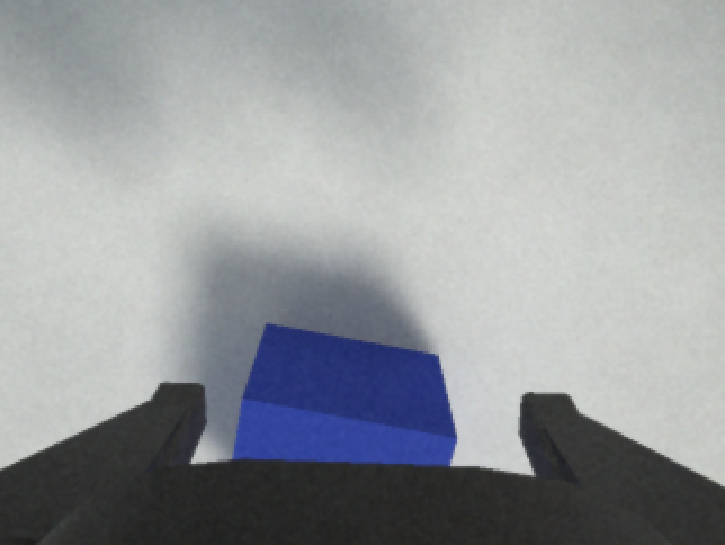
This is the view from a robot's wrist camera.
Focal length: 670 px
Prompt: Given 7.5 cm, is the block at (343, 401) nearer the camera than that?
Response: no

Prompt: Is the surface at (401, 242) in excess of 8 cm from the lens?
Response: yes

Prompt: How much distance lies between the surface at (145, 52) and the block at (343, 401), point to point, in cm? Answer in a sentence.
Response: distance from the surface at (145, 52) to the block at (343, 401) is roughly 10.1 cm

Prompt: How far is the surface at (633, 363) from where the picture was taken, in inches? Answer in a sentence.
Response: From where the picture was taken, the surface at (633, 363) is about 7.7 in away.

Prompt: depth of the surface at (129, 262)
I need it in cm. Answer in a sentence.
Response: The surface at (129, 262) appears at a camera distance of 18.5 cm.

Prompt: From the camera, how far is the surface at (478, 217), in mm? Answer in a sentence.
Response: The camera is separated from the surface at (478, 217) by 180 mm.

